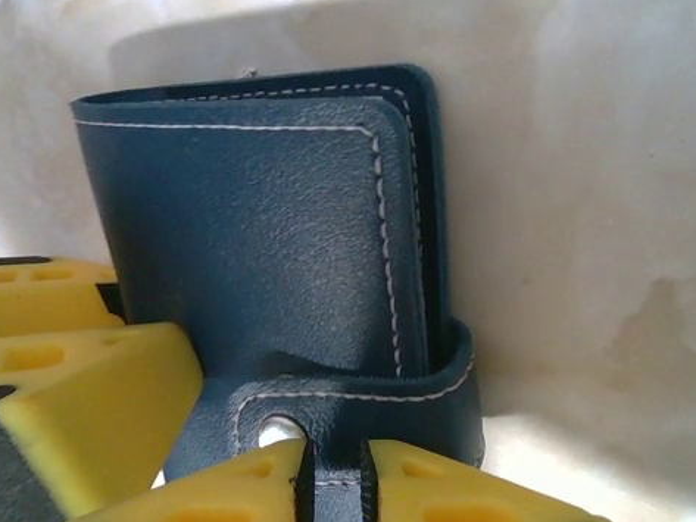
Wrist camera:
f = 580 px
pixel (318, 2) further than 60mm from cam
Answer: yes
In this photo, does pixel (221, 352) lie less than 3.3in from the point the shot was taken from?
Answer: no
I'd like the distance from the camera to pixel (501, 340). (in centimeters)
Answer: 9.6cm
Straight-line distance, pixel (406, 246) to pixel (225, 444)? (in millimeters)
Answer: 65mm
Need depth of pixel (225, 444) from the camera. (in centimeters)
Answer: 12.1cm
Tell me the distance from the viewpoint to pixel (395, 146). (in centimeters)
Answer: 7.8cm
